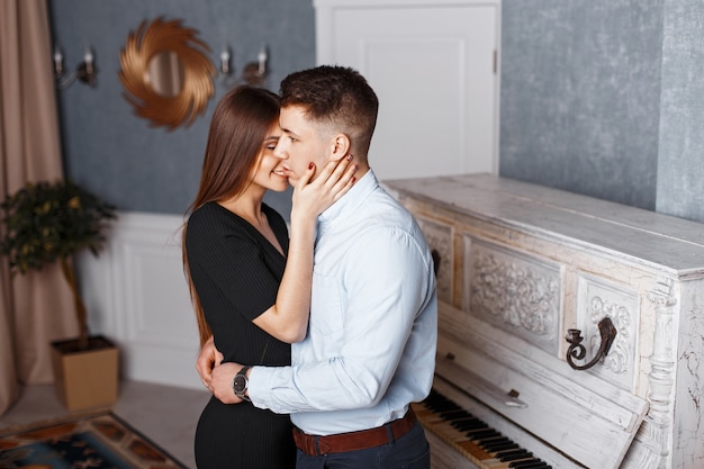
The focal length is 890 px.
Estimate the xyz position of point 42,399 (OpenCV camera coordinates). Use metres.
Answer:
(-1.69, 0.90, 4.88)

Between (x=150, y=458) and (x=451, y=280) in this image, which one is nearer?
(x=451, y=280)

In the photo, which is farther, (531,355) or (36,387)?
(36,387)

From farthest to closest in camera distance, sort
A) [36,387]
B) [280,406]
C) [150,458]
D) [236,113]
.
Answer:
1. [36,387]
2. [150,458]
3. [236,113]
4. [280,406]

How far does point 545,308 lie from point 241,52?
274 cm

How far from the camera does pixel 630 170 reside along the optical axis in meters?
2.95

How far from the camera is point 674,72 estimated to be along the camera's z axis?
244cm

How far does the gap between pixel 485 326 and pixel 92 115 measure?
10.4ft

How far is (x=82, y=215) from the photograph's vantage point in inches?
190

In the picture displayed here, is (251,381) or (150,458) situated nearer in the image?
(251,381)

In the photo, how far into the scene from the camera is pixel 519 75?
3426 mm

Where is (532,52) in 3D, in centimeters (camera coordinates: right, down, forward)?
(68, -68, 334)

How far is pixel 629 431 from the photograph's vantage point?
2.10 metres

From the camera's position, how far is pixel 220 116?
7.34 feet

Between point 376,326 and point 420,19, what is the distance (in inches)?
111

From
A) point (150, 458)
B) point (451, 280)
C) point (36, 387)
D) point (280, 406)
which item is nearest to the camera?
point (280, 406)

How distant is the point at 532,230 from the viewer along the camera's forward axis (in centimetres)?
240

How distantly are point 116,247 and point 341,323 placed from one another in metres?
3.56

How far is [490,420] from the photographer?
2596 mm

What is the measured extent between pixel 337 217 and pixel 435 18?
8.42 feet

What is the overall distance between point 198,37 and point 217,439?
2998 mm

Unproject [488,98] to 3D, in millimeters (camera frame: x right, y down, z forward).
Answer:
(634, -631, 4141)

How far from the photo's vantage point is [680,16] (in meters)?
2.39
